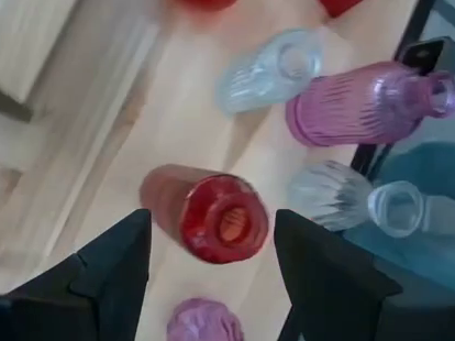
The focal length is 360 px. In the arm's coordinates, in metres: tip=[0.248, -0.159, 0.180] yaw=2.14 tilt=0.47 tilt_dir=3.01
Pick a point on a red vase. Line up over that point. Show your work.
Red vase: at (206, 215)
Going straight down, the gripper lands at: (127, 187)
Error right in the image ≈ 0.023 m
Error up in the image ≈ -0.008 m
Image right, in the arm's axes = (cos(yaw), sin(yaw)) = (cos(2.14), sin(2.14)) = (-0.539, 0.842)
Image up, in the arm's axes = (-sin(yaw), cos(yaw)) = (-0.842, -0.539)
Move = error right × image right + error up × image up = 0.023 × (-0.539, 0.842) + (-0.008) × (-0.842, -0.539) = (-0.006, 0.024) m
Goal = tip + move = (0.248, -0.159) + (-0.006, 0.024) = (0.242, -0.135) m
Distance to move = √((-0.006)² + 0.024²) = 0.025 m
Already lined up (within 0.02 m)? 0.025 ≥ 0.02, so no
